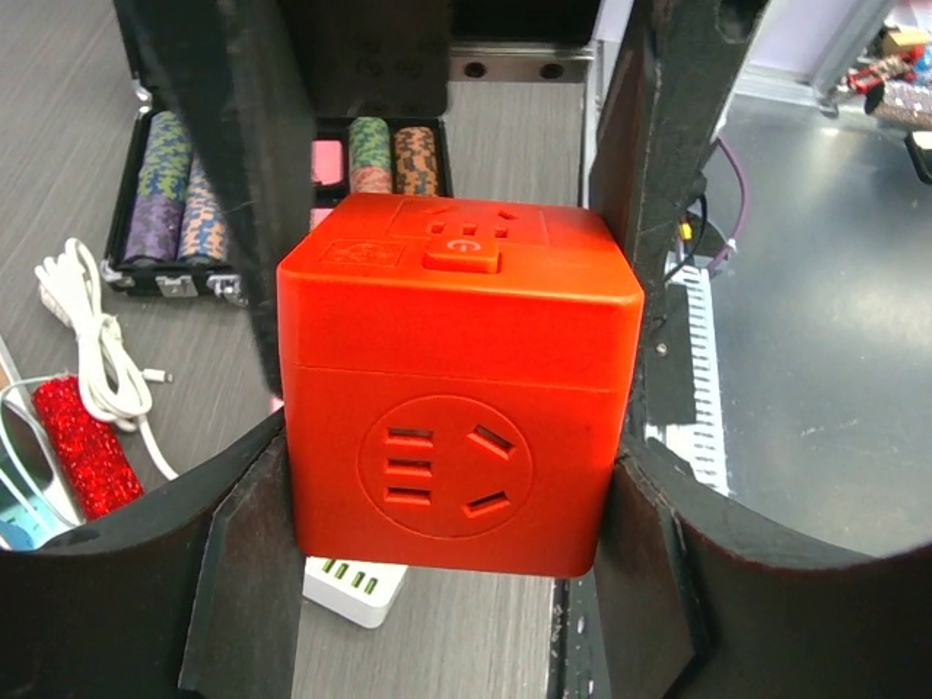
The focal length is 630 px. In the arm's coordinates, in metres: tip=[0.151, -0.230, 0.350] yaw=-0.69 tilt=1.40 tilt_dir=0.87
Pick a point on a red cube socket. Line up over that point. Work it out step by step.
Red cube socket: at (461, 304)
Spot straight below the gripper: (454, 427)
Error right in the image ~ -0.002 m
Error up in the image ~ -0.004 m
Image right, in the arm's axes = (cos(yaw), sin(yaw)) = (cos(-0.69), sin(-0.69)) = (0.771, -0.637)
Image up, in the arm's axes = (-sin(yaw), cos(yaw)) = (0.637, 0.771)
Move = error right * image right + error up * image up = -0.002 * (0.771, -0.637) + (-0.004) * (0.637, 0.771) = (-0.004, -0.002) m
Target = tip + move = (0.151, -0.230) + (-0.004, -0.002) = (0.147, -0.232) m
Distance to move = sqrt((-0.004)**2 + (-0.002)**2) = 0.004 m
Lined up before moving (within 0.02 m)? 0.004 < 0.02, so yes
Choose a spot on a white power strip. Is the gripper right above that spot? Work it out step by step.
White power strip: at (353, 588)
Spot straight below the gripper: (454, 427)
Error right in the image ~ -0.011 m
Error up in the image ~ -0.052 m
Image right, in the arm's axes = (cos(yaw), sin(yaw)) = (cos(-0.69), sin(-0.69)) = (0.771, -0.637)
Image up, in the arm's axes = (-sin(yaw), cos(yaw)) = (0.637, 0.771)
Move = error right * image right + error up * image up = -0.011 * (0.771, -0.637) + (-0.052) * (0.637, 0.771) = (-0.042, -0.033) m
Target = tip + move = (0.151, -0.230) + (-0.042, -0.033) = (0.109, -0.263) m
Distance to move = sqrt((-0.042)**2 + (-0.033)**2) = 0.053 m
Lined up (within 0.02 m)? 0.053 >= 0.02, so no
